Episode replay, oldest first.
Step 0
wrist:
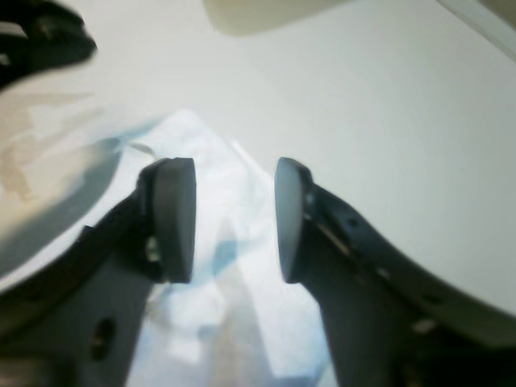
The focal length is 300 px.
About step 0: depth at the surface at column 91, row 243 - 7 centimeters.
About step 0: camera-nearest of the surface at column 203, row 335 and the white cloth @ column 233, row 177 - The surface at column 203, row 335.
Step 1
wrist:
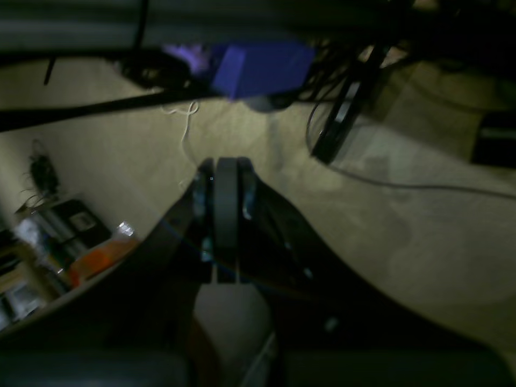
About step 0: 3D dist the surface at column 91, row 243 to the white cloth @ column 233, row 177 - 21 centimeters.
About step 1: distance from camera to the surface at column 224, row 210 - 9 centimeters.
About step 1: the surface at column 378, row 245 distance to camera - 61 centimeters.
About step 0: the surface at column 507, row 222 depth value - 28 centimeters.
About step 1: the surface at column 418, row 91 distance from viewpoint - 47 centimeters.
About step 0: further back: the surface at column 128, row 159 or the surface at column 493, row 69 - The surface at column 493, row 69.
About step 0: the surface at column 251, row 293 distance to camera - 24 centimeters.
